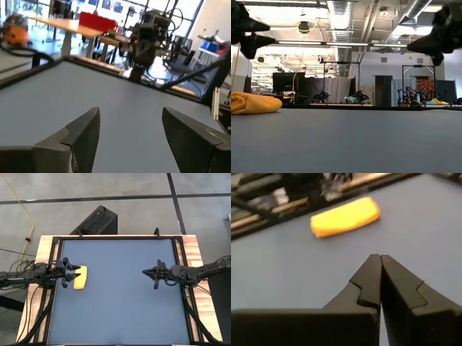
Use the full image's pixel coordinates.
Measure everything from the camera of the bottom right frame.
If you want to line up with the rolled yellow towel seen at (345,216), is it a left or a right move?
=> Left, as far as I can tell.
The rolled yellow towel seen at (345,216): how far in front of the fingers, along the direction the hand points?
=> 43.3 centimetres along the approach axis.
